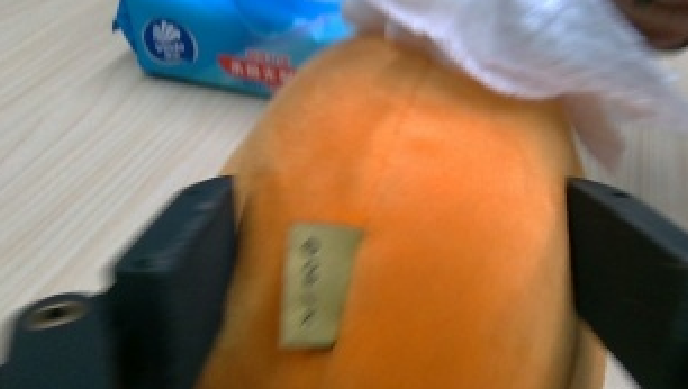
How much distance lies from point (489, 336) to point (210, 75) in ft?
0.790

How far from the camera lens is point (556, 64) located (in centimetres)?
10.6

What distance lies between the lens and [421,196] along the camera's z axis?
98mm

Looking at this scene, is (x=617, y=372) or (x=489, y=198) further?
(x=617, y=372)

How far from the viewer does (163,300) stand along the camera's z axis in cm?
6.5

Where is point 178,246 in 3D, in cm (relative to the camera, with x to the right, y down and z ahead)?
(-2.3, 0.7, 7.0)

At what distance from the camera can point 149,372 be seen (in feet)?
0.224

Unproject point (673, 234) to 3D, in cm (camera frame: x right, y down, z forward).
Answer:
(5.0, 0.6, 7.3)

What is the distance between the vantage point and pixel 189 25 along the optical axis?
0.266 meters

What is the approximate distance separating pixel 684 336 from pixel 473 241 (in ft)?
0.126

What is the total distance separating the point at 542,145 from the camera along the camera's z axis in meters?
0.098

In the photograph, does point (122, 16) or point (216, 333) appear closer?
point (216, 333)

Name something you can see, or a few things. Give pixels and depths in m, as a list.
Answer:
- orange ball [417,243]: 0.097 m

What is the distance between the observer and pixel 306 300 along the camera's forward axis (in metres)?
0.081

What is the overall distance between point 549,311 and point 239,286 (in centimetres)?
5.4

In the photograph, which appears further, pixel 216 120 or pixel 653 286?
pixel 216 120

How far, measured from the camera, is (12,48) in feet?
1.084
